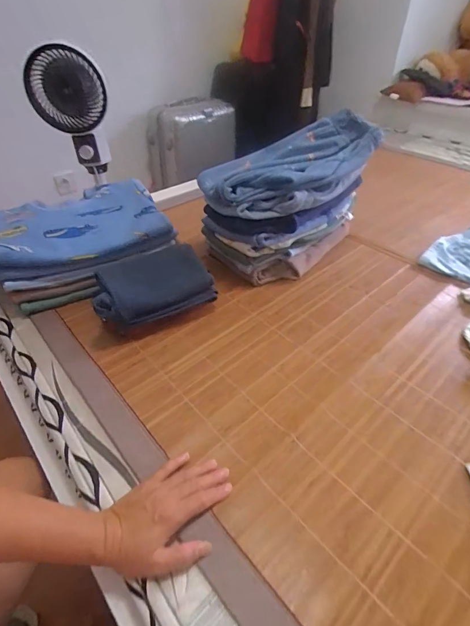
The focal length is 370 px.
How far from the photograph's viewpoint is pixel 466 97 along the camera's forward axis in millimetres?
1426

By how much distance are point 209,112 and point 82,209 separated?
0.977 meters

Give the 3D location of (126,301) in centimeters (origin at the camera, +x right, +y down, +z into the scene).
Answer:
(-18.4, -2.0, 61.1)

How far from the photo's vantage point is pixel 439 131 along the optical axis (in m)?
1.470

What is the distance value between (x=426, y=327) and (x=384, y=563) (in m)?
0.418

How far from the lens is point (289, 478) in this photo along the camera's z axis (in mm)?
478

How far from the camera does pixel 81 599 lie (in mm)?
703

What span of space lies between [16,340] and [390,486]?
0.621m

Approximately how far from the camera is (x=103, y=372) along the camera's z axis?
58.4 cm

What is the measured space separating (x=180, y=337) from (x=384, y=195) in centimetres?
79.9

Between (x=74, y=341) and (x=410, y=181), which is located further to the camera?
(x=410, y=181)

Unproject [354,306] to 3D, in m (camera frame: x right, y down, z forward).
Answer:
(0.234, -0.013, 0.730)

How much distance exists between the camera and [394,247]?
903 millimetres

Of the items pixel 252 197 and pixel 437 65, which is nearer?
pixel 252 197

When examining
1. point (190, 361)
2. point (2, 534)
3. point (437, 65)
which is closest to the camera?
point (2, 534)

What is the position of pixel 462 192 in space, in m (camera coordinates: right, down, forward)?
(0.676, -0.360, 1.100)

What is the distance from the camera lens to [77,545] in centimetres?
37.3

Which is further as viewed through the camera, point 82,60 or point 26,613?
point 82,60

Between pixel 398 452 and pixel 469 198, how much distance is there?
2.932 feet

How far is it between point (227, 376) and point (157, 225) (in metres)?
0.352

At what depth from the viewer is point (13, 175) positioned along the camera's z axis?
137.6 cm

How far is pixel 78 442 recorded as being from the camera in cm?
49.8

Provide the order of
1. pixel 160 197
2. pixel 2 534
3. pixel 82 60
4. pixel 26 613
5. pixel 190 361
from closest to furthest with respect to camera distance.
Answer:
pixel 2 534, pixel 190 361, pixel 26 613, pixel 82 60, pixel 160 197
